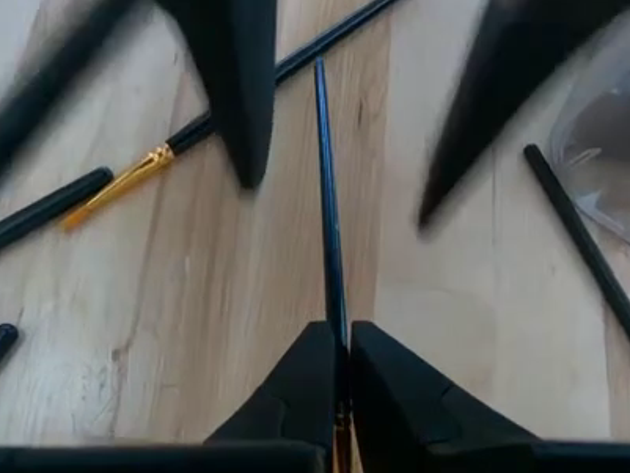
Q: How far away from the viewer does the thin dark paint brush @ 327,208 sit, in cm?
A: 17.4 cm from the camera.
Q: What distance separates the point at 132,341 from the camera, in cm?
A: About 15.1 cm from the camera.
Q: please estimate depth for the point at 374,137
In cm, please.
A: Estimated at 19.3 cm.
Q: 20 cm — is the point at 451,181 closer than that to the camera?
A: Yep.
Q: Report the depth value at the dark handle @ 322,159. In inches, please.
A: 7.1 in, roughly.
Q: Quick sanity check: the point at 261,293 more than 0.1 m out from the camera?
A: Yep.
